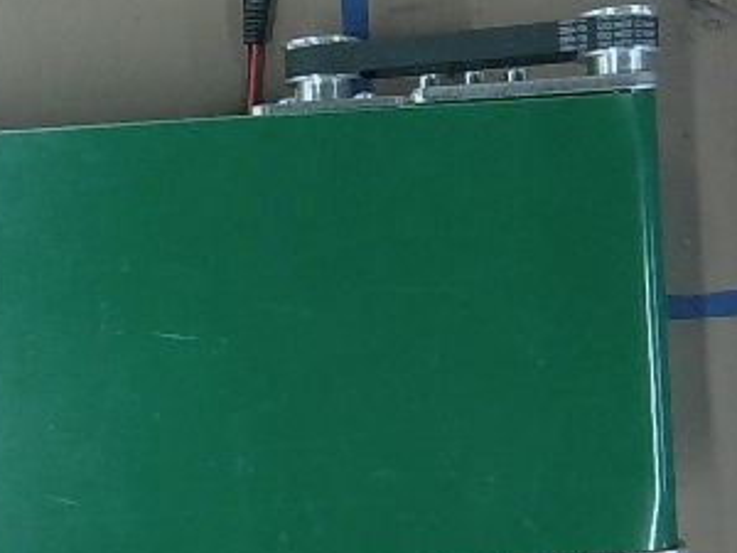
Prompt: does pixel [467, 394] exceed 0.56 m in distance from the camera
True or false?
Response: False

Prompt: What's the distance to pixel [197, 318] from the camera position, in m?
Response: Approximately 0.37 m

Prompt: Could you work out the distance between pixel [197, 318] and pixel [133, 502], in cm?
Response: Approximately 6 cm

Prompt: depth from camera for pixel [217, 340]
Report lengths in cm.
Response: Approximately 37 cm

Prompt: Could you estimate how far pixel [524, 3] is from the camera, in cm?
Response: Approximately 44 cm

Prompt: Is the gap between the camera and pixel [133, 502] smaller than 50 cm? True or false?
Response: True

